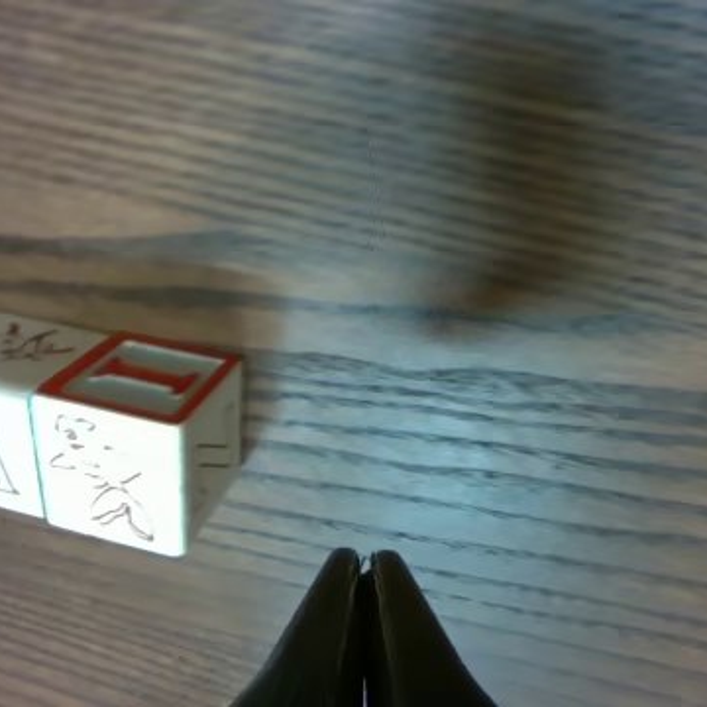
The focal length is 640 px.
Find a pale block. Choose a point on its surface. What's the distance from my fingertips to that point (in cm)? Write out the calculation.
Where the fingertips would meet: pixel (360, 585), depth ≈ 9.5 cm
Pale block: pixel (138, 411), depth ≈ 11.3 cm
Forward = object depth - fingertip depth = 11.3 - 9.5 = 1.8 cm
Right of the fingertips ≈ -3.9 cm
Down from the fingertips ≈ -2.4 cm
Distance = sqrt(forward^2 + right^2 + down^2) = sqrt(1.8^2 + (-3.9)^2 + (-2.4)^2) = 4.9 cm
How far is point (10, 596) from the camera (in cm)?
18.9
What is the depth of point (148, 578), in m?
0.172
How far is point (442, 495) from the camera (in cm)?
14.0
